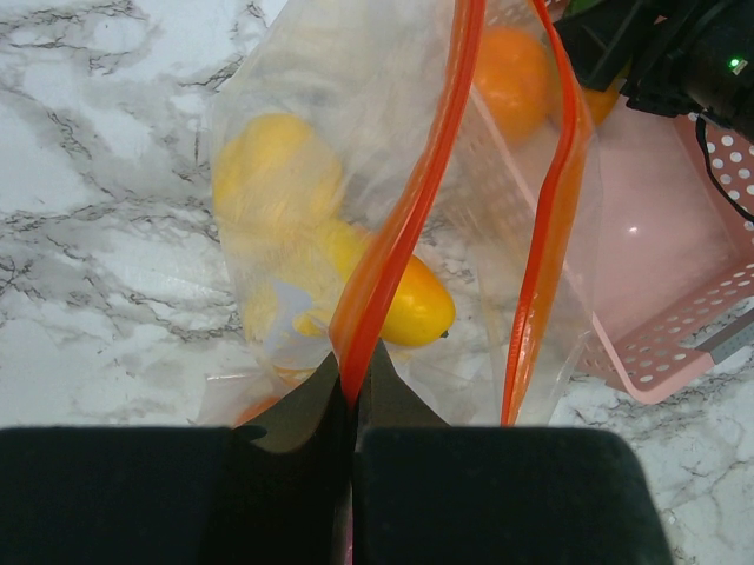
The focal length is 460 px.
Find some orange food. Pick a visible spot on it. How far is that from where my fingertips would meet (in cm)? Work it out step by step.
Where the fingertips would meet: pixel (358, 346), depth ≈ 14.9 cm
Orange food: pixel (514, 67), depth ≈ 31.1 cm
Ahead = object depth - fingertip depth = 31.1 - 14.9 = 16.2 cm
Right of the fingertips ≈ 9.7 cm
Down from the fingertips ≈ -16.9 cm
Total distance = √(ahead² + right² + down²) = √(16.2² + 9.7² + (-16.9)²) = 25.3 cm
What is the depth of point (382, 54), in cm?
36.1
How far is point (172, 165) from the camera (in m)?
0.334
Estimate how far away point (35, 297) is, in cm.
31.7
